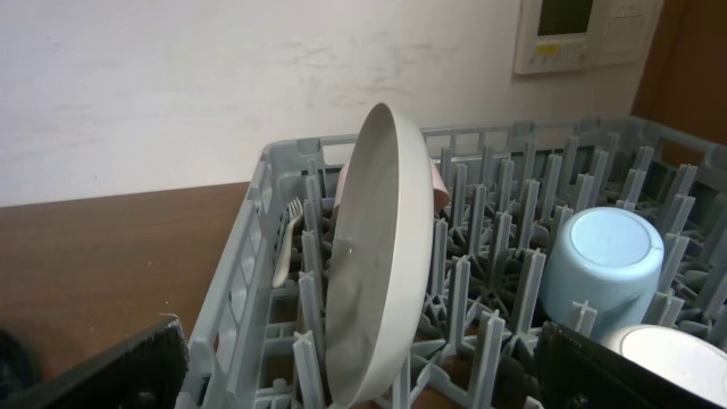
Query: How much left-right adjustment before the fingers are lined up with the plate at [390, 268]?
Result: 0.5 inches to the right
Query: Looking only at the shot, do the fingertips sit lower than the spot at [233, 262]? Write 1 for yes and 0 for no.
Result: 1
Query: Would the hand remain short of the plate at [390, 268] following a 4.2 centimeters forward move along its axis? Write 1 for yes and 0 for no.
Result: 1
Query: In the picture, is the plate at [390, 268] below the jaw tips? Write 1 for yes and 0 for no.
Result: 0
